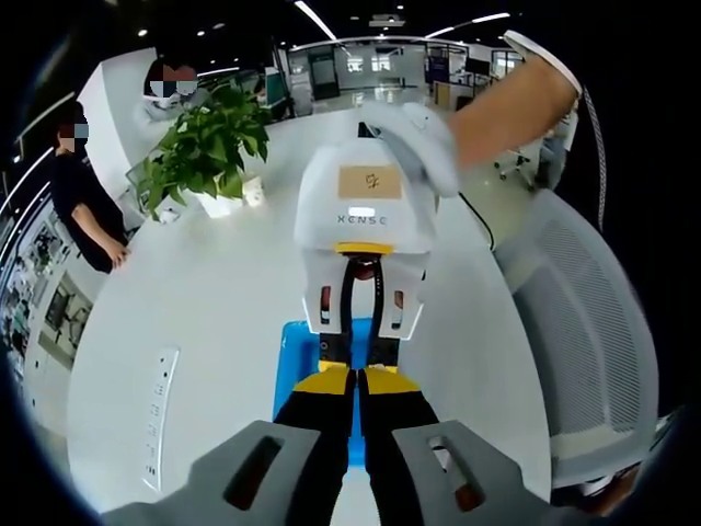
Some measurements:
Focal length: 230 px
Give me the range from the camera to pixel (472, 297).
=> 32.2 centimeters
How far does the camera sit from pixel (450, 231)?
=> 42.3 centimeters
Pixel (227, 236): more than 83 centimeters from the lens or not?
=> nope
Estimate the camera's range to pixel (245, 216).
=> 53.9 centimeters
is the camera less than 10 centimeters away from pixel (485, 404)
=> nope
